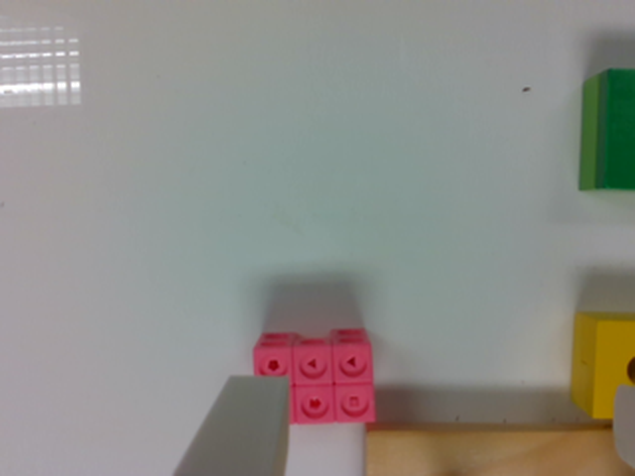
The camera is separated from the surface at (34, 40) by 329mm.
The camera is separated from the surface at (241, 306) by 334mm.
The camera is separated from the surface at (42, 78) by 330mm.
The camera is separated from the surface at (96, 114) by 330mm.
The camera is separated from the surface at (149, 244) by 333mm.
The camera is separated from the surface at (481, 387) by 336mm.
